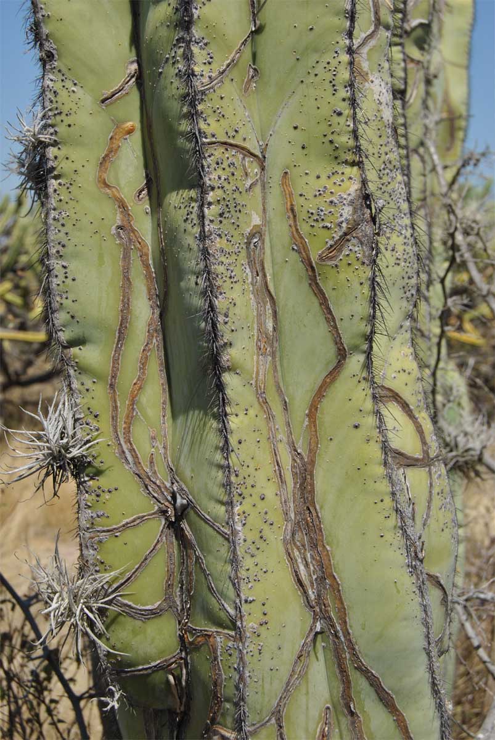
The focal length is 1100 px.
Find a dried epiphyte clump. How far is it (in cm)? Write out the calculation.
Pixel: (74, 600)
Edges: (35, 556), (119, 654)
Apparent size = √((119 - 35)² + (654 - 556)²) = 129 px
True size ≈ 10.0 cm
Depth = focal length × true size / apparent size = 1100 × 10.0 / 129 = 85.3 cm
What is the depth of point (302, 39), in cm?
80.8
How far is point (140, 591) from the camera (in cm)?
86.5
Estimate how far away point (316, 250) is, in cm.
81.8
